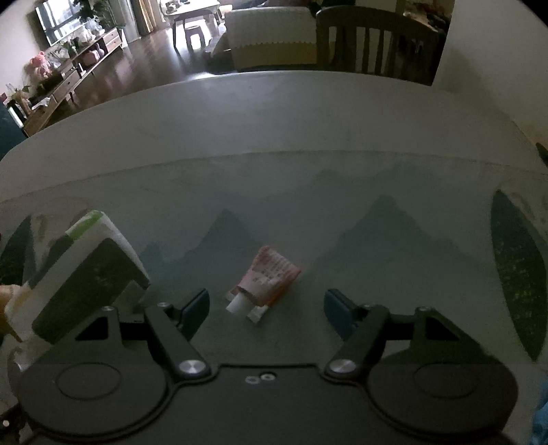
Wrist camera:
To bring the tissue pack to the middle of the view, should the viewport pan left or right? Answer in JSON.
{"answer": "left"}

Suppose the image is cut in two down the middle and only the left piece is saved. Is the tissue pack in the saved piece? Answer in JSON.
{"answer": "yes"}

